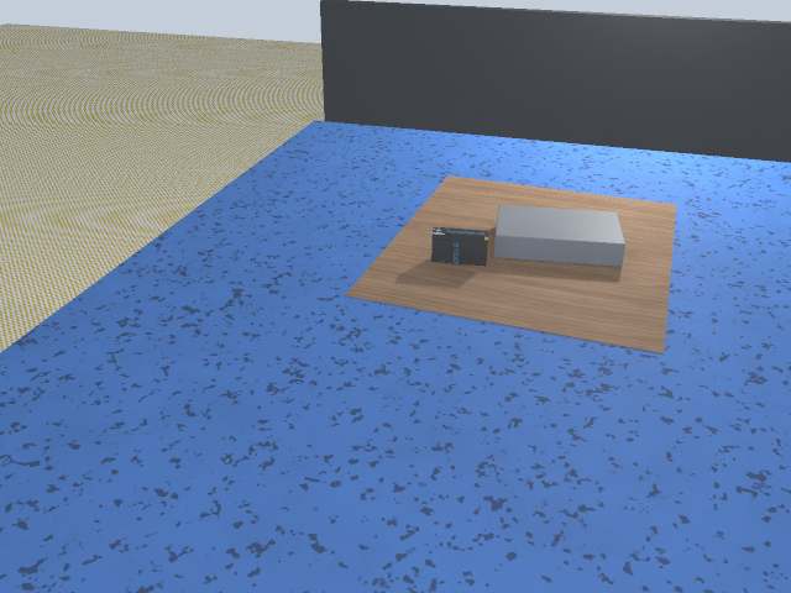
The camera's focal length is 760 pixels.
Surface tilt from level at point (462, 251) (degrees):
90
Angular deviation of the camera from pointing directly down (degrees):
61
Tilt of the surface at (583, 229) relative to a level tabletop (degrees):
0
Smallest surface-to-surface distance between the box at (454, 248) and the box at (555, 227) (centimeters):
1.0
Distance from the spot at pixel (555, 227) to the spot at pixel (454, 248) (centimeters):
11.1
